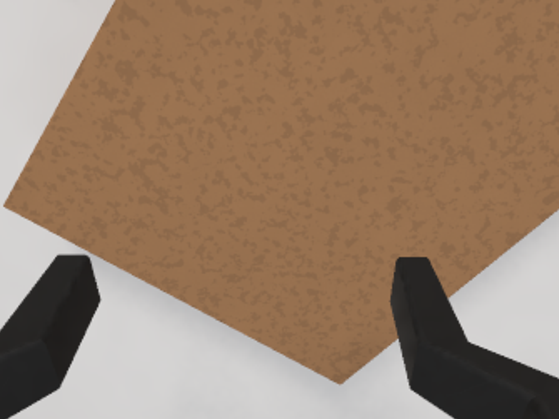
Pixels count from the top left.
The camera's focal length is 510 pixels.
The estimated depth of the box located at x=371, y=92 from the camera is 143 mm.
Pixel x=232, y=15 has a depth from the camera of 133 mm.
Pixel x=252, y=12 is at a depth of 133 mm.
In this image, the depth of pixel x=382, y=249 is roughly 172 mm.
